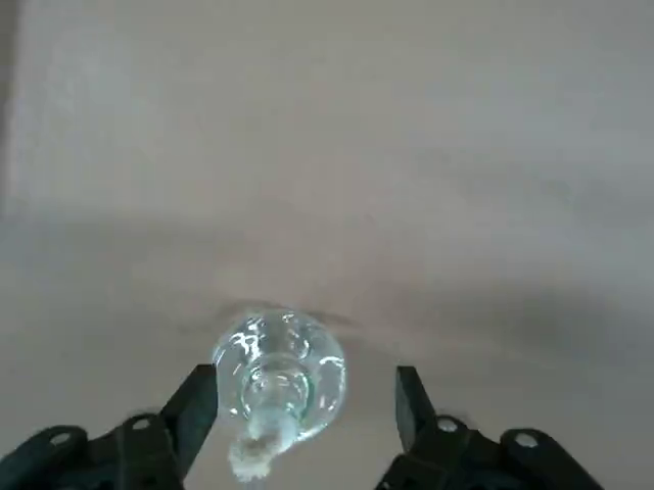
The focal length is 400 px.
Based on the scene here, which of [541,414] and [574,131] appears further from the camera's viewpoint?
[541,414]

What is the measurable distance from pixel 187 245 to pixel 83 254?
0.064 meters

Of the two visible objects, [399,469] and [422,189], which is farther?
[422,189]

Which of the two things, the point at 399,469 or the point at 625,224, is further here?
the point at 625,224

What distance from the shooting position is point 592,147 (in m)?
0.276

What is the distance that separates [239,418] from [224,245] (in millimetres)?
105

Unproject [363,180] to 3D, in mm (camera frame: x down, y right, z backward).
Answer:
(-46, 23, -261)

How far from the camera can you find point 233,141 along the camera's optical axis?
249 millimetres

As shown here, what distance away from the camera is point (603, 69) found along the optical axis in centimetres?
27.1

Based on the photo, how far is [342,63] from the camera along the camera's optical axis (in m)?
0.252

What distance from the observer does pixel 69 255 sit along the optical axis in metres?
0.246

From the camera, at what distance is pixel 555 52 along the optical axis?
0.266 m

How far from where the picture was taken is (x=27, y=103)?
23.4 cm

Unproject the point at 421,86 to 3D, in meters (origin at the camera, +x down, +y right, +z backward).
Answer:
(-0.108, 0.061, -0.259)

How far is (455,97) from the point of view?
0.262 metres

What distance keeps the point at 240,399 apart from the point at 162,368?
0.076m

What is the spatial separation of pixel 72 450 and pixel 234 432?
7.36 inches
